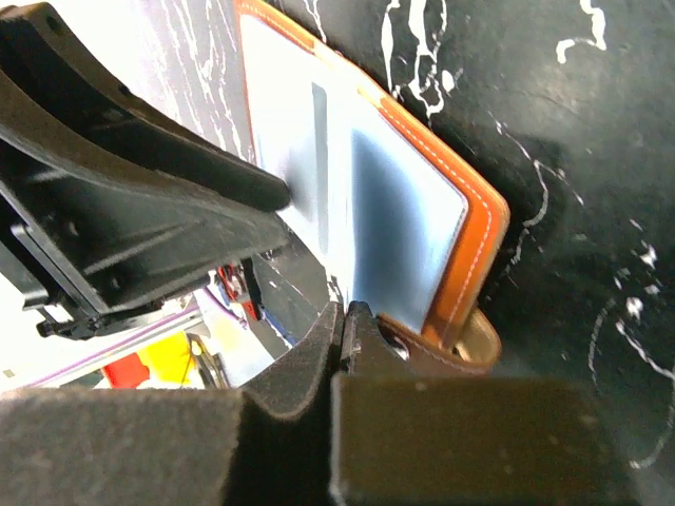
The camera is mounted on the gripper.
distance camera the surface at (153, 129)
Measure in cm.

19.3cm

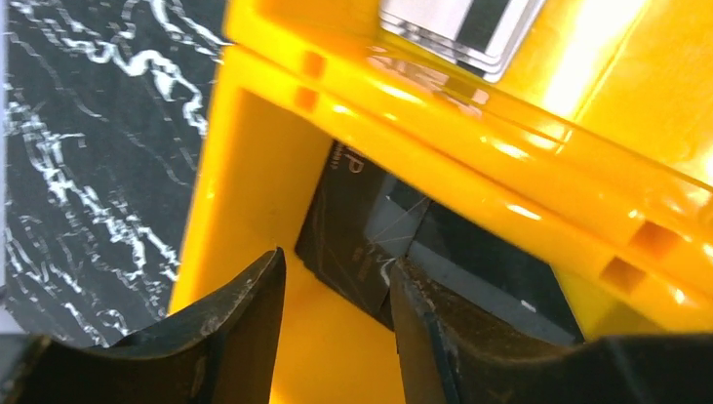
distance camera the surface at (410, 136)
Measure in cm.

10.7cm

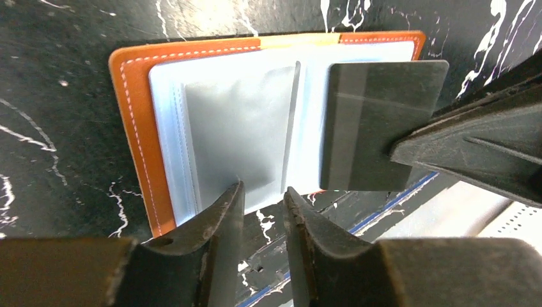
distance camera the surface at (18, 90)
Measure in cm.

8.7cm

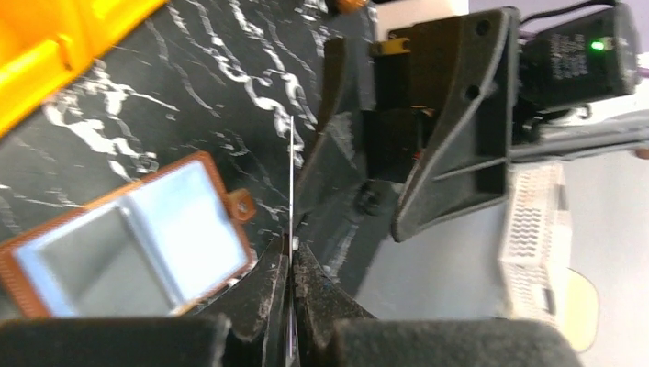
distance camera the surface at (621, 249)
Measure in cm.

207.7cm

